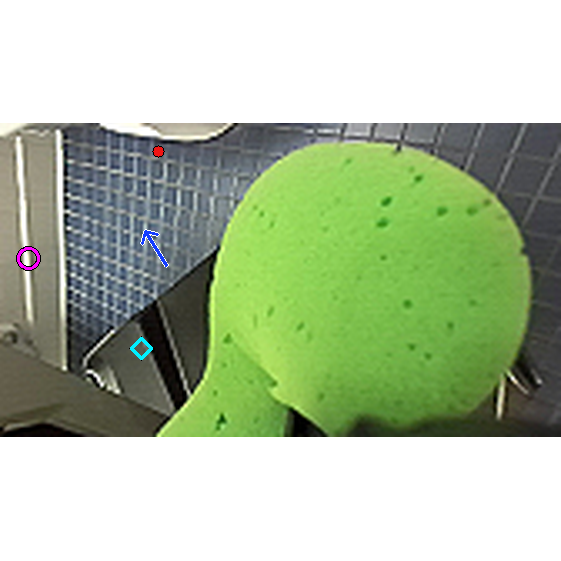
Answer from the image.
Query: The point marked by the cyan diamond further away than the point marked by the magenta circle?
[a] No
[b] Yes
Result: a
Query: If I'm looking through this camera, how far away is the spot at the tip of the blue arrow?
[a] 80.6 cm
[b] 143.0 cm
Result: a
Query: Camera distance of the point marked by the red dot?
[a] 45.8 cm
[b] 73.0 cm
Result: b
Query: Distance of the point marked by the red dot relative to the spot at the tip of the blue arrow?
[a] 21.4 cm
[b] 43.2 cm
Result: a
